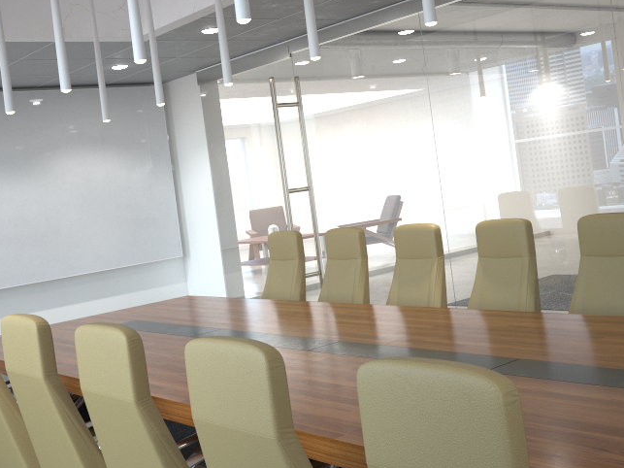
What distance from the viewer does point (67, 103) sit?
11.2 meters

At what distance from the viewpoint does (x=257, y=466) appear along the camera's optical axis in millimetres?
2540

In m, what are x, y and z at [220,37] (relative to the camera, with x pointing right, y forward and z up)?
(-0.68, 6.37, 1.47)

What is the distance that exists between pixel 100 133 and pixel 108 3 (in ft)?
11.2

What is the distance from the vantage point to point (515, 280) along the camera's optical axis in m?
5.94

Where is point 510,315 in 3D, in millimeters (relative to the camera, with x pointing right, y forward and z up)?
(1173, 5244, -477)

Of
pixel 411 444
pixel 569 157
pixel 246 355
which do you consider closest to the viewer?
pixel 411 444

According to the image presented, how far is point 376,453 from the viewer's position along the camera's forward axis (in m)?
2.10

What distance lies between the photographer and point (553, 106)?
761 centimetres

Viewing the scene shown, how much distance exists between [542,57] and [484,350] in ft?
13.2

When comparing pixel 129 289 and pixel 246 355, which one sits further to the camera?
pixel 129 289

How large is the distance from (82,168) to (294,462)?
947 centimetres

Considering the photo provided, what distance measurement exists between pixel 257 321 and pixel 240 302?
3.78 ft

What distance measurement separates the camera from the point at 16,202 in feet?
35.1

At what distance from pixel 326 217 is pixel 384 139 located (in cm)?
133

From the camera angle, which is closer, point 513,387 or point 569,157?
point 513,387

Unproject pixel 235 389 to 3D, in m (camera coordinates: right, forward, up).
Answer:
(-0.22, 2.52, -0.45)

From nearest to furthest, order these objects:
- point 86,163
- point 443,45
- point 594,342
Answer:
1. point 594,342
2. point 443,45
3. point 86,163

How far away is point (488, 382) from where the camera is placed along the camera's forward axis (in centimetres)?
183

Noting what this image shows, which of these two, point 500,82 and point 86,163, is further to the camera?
point 86,163

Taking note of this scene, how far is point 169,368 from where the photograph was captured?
4.81 m

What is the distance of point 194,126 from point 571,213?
588 centimetres

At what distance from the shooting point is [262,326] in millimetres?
5863
